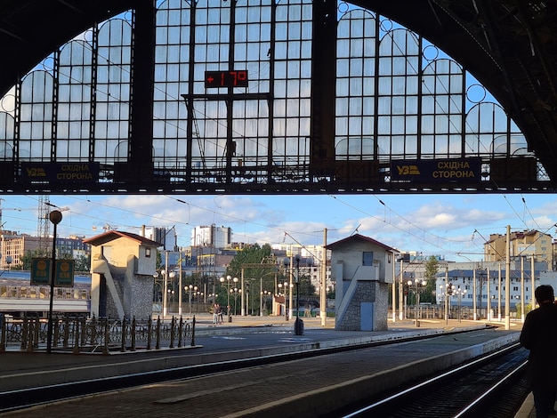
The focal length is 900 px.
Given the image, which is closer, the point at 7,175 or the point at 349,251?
the point at 7,175

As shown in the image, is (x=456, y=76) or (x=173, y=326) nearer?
(x=173, y=326)

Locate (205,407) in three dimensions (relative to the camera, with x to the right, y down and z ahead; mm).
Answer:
(-1179, 3194, 14469)

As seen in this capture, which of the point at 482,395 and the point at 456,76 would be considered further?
the point at 456,76

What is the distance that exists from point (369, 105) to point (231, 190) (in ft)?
24.5

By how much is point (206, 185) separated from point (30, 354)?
617 inches

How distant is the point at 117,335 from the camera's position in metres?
30.5

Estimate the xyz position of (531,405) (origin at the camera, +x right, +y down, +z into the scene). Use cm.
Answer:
(435, 337, 1549)

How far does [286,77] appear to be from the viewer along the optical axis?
137 feet

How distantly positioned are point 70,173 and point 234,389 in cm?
2464

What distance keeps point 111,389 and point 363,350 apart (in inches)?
582

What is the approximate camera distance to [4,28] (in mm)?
42406

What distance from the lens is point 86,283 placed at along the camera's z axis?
198ft

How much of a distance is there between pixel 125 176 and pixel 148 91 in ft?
14.7

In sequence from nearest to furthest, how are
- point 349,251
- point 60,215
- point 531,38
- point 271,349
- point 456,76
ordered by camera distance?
point 531,38 < point 60,215 < point 271,349 < point 456,76 < point 349,251

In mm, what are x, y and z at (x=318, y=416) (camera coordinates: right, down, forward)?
(697, 3575, 15500)

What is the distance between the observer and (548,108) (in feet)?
91.4

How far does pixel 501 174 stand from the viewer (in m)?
38.2

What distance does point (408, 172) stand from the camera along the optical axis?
38.3 meters

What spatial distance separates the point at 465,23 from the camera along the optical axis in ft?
80.4

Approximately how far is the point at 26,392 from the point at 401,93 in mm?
27203

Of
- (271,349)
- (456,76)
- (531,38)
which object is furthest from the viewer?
(456,76)

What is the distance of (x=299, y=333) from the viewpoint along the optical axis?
44.7 m
